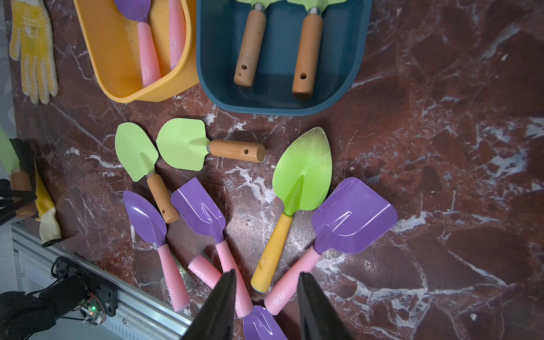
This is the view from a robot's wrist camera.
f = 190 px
**Suppose the frame gets spun around a half turn. Would the green shovel located at (303,172) then be to the right or left of the purple shovel located at (146,218)?**
left

**Would packing the purple blade located at (197,208) away shrink the tally of items left of the gripper in the camera's view?**
yes

**Trading the positions of the green shovel located at (303,172) and the purple blade located at (197,208), which of them, the green shovel located at (303,172) or the purple blade located at (197,208), moves to the right?**
the purple blade

**After spinning the image half a turn, is the purple shovel located at (146,218) on the right-hand side?**
yes

